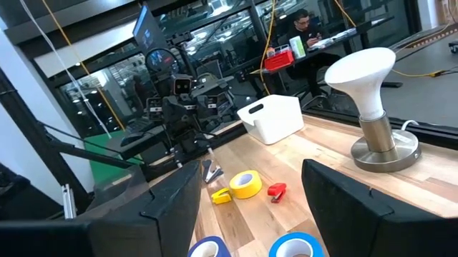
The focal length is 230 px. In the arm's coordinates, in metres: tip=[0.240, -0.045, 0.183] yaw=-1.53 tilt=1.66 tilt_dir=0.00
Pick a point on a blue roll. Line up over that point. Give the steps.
Blue roll: pixel (296, 245)
Going straight down, the gripper lands: below the picture
Offset right in the picture: about -0.005 m
Offset up in the picture: about 0.129 m
Picture right, in the arm's axes = (cos(yaw), sin(yaw)) = (cos(-1.53), sin(-1.53)) = (0.041, -0.999)
Picture up, in the arm's axes = (-sin(yaw), cos(yaw)) = (0.999, 0.041)
Move = offset right * picture right + offset up * picture up = -0.005 * (0.041, -0.999) + 0.129 * (0.999, 0.041) = (0.129, 0.010) m
Target = tip + move = (0.240, -0.045) + (0.129, 0.010) = (0.369, -0.035) m
Length of the move = sqrt(0.129^2 + 0.010^2) = 0.129 m
Lined up to begin with (within 0.02 m)? 0.129 >= 0.02, so no
